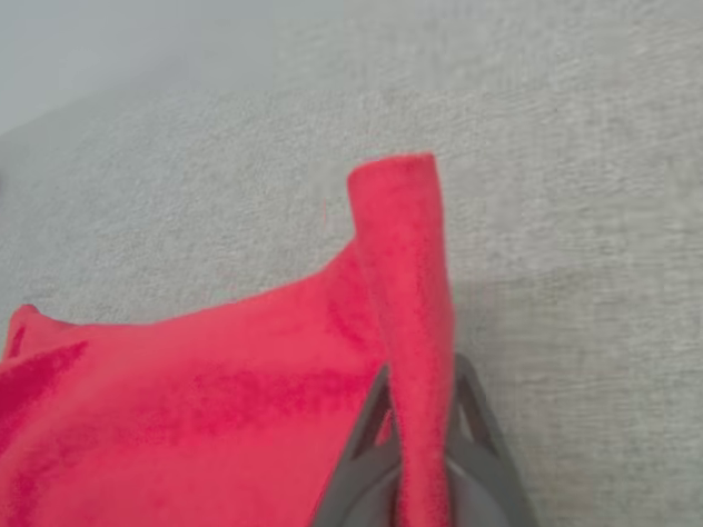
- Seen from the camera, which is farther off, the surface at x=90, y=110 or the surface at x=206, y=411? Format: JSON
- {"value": "surface at x=90, y=110"}
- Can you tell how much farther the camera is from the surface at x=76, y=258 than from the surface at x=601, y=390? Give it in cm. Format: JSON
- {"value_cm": 16.0}
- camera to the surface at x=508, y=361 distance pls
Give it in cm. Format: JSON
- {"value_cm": 13.1}
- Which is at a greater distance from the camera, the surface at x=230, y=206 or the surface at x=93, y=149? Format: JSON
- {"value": "surface at x=93, y=149"}
